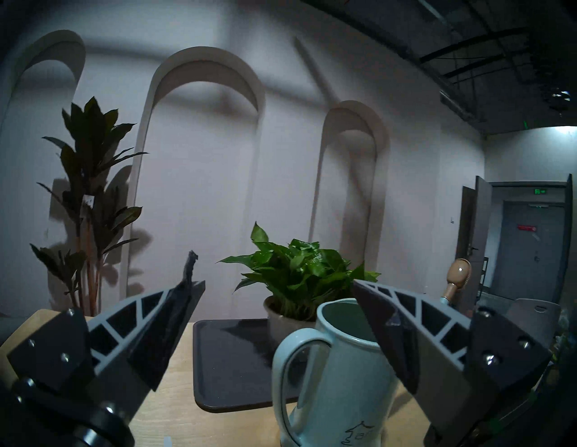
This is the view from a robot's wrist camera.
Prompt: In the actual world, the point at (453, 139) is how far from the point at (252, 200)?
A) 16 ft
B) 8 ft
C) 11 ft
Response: C

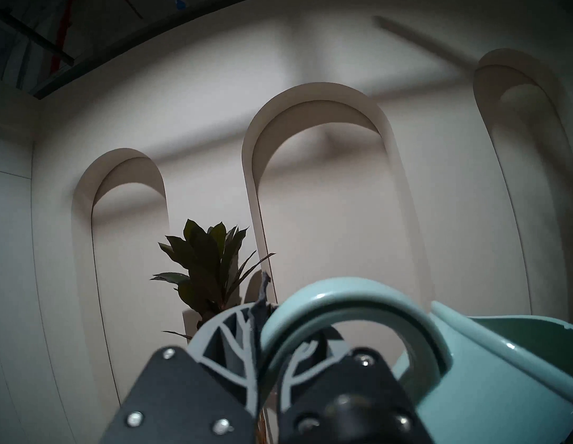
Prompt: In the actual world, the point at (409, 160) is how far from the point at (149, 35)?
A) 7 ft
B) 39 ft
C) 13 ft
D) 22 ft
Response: A

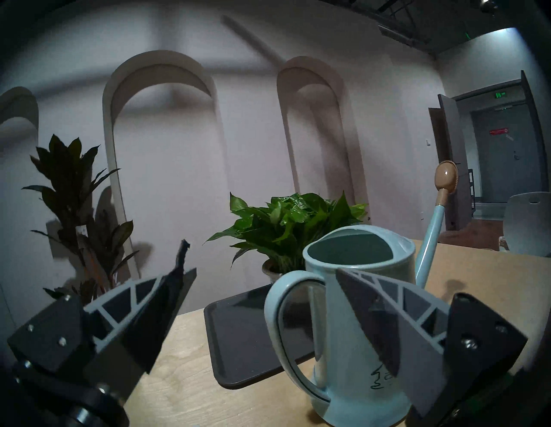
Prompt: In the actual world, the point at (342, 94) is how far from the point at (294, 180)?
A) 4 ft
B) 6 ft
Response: A

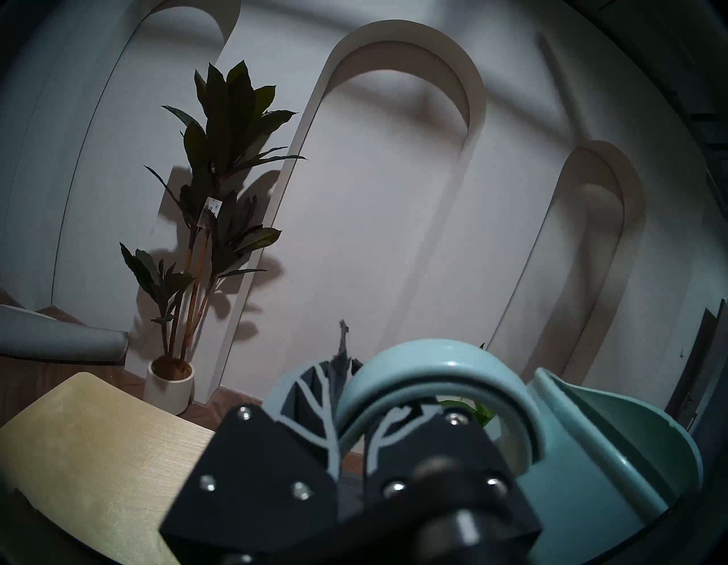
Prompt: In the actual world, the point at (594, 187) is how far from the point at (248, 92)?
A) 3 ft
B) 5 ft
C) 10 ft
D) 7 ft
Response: D

